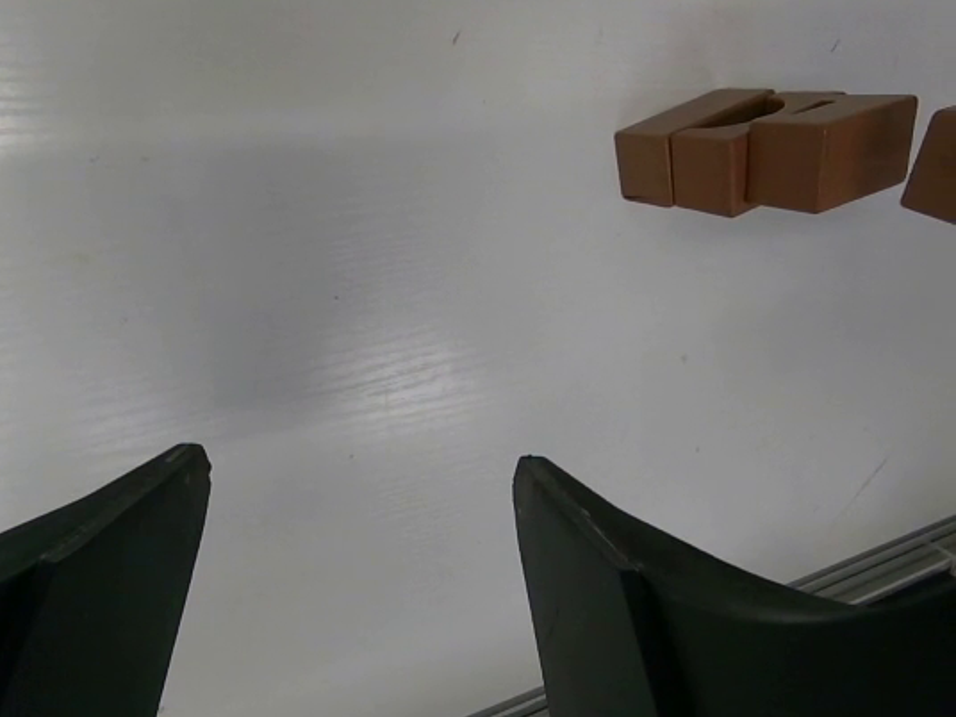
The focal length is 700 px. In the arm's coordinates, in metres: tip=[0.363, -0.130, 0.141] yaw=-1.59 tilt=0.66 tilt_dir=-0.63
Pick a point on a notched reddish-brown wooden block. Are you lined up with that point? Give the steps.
Notched reddish-brown wooden block: pixel (930, 193)
Going straight down, the gripper lands at: (227, 320)
Error right in the image ≈ 0.190 m
Error up in the image ≈ 0.051 m
Image right, in the arm's axes = (cos(yaw), sin(yaw)) = (cos(-1.59), sin(-1.59)) = (-0.019, -1.000)
Image up, in the arm's axes = (-sin(yaw), cos(yaw)) = (1.000, -0.019)
Move = error right × image right + error up × image up = 0.190 × (-0.019, -1.000) + 0.051 × (1.000, -0.019) = (0.047, -0.191) m
Goal = tip + move = (0.363, -0.130) + (0.047, -0.191) = (0.410, -0.321) m
Length of the move = √(0.047² + (-0.191)²) = 0.197 m
Lined up (within 0.02 m)? 0.197 ≥ 0.02, so no
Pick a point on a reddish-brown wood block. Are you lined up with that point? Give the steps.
Reddish-brown wood block: pixel (641, 143)
Going straight down, the gripper lands at: (227, 320)
Error right in the image ≈ 0.170 m
Error up in the image ≈ 0.062 m
Image right, in the arm's axes = (cos(yaw), sin(yaw)) = (cos(-1.59), sin(-1.59)) = (-0.019, -1.000)
Image up, in the arm's axes = (-sin(yaw), cos(yaw)) = (1.000, -0.019)
Move = error right × image right + error up × image up = 0.170 × (-0.019, -1.000) + 0.062 × (1.000, -0.019) = (0.059, -0.171) m
Goal = tip + move = (0.363, -0.130) + (0.059, -0.171) = (0.422, -0.301) m
Length of the move = √(0.059² + (-0.171)²) = 0.181 m
Lined up (within 0.02 m)? 0.181 ≥ 0.02, so no
